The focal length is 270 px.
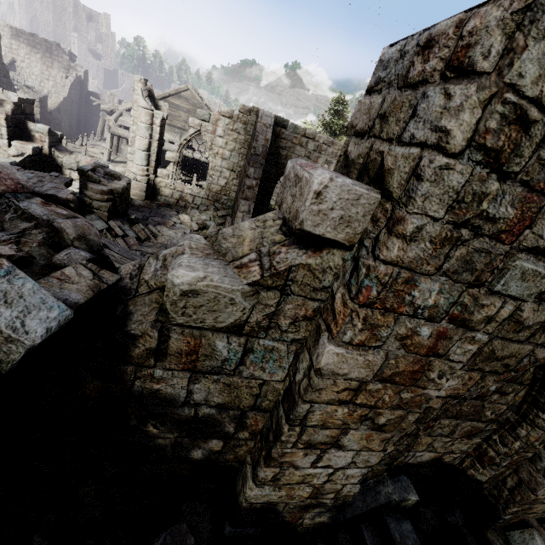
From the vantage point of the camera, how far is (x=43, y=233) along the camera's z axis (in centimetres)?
212

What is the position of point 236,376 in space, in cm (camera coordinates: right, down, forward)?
(-33, 94, 246)

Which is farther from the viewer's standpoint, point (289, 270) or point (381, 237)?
point (289, 270)

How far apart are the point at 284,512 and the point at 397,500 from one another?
155 cm

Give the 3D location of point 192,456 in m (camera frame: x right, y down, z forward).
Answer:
(-0.87, 2.01, 2.97)

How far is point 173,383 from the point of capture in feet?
7.80

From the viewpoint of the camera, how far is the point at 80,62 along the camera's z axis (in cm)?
6875

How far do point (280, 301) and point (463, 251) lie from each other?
4.14ft

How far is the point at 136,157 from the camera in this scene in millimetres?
13477

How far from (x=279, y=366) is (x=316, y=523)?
2.56m

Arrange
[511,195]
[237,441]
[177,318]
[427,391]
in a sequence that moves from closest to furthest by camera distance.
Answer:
1. [511,195]
2. [177,318]
3. [427,391]
4. [237,441]

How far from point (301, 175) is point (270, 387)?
1.93 meters

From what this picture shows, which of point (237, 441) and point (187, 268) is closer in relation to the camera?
point (187, 268)

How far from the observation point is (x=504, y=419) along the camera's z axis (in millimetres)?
4203

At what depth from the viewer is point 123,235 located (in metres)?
9.76

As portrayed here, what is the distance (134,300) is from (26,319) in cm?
86

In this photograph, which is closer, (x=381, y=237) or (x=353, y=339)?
(x=381, y=237)

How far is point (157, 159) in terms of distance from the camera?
47.3 feet

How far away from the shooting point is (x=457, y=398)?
3.22 meters

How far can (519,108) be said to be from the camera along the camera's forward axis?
1338 mm

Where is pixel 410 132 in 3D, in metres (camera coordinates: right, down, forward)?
(0.83, -0.84, 1.64)

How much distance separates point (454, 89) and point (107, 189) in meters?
10.8

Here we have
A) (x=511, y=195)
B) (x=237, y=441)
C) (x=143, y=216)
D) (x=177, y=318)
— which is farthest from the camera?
(x=143, y=216)
